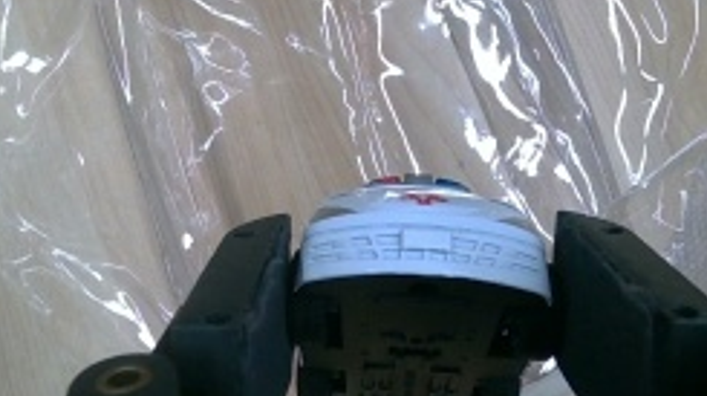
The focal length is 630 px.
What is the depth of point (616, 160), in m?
0.282
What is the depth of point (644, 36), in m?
0.292
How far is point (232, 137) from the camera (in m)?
0.264
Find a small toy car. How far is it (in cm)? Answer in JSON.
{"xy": [422, 290], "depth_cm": 9.1}
